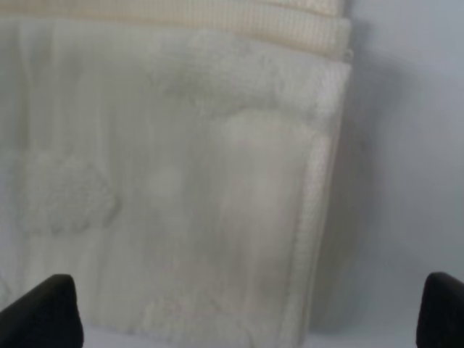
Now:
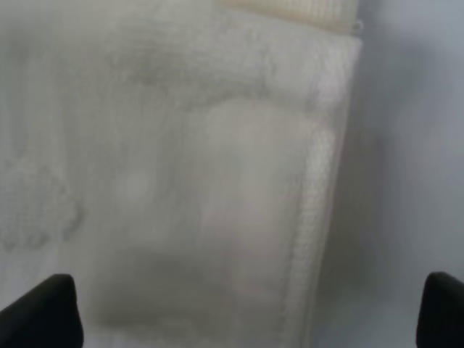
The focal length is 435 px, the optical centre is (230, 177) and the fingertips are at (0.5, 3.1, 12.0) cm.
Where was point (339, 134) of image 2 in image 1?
[334, 140]
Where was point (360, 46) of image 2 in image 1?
[350, 69]
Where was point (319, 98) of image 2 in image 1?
[317, 110]
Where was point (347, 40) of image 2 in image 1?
[340, 65]
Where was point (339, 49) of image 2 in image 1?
[333, 72]
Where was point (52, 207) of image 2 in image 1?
[95, 198]
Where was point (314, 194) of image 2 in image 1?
[313, 189]
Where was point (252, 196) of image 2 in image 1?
[260, 189]
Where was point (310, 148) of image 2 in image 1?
[310, 151]
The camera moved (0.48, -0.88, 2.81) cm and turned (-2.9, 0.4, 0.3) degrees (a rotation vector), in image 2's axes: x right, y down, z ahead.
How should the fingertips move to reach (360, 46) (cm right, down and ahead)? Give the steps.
Same point in image 1: (350, 69)
Lens distortion: small
Without the rotation = (350, 69) rotated by (2.9, -0.4, -0.3) degrees = (348, 45)
Shift in x = 348 - 360 = -12 px
Pixels from centre = 348 - 230 = 118 px
Depth = (focal length * move right - pixels from centre * move ahead) / shift = (435 * 0.48 - 118 * 2.81) / (-12) = (208.8 - 331.58) / (-12) = -122.78 / (-12) = 10.2 cm
Right of the camera = (x - centre x) * depth / focal length = (360 - 230) * 10.2 / 435 = 3.0 cm
Down from the camera = (y - centre y) * depth / focal length = (46 - 177) * 10.2 / 435 = -3.1 cm
From the fingertips = (right, down, depth) - fingertips = (3.0, -3.1, 10.2) - (0.5, 3.1, 12.0) = (2.5, -6.2, -1.8) cm
Between the fingers? no
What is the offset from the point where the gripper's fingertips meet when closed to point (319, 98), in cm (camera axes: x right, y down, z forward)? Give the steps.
Same point in image 1: (317, 110)
Lens distortion: small
Without the rotation = (317, 110) rotated by (2.9, -0.4, -0.3) degrees = (314, 87)
Shift in y = 87 - 98 = -11 px
Pixels from centre = 87 - 177 = -90 px
Depth = (focal length * move down - pixels from centre * move ahead) / shift = (435 * (-0.88) - (-90) * 2.81) / (-11) = (-382.8 - (-252.9)) / (-11) = -129.9 / (-11) = 11.8 cm
Right of the camera = (x - centre x) * depth / focal length = (319 - 230) * 11.8 / 435 = 2.4 cm
Down from the camera = (y - centre y) * depth / focal length = (98 - 177) * 11.8 / 435 = -2.1 cm
From the fingertips = (right, down, depth) - fingertips = (2.4, -2.1, 11.8) - (0.5, 3.1, 12.0) = (1.9, -5.2, -0.2) cm
Between the fingers? no
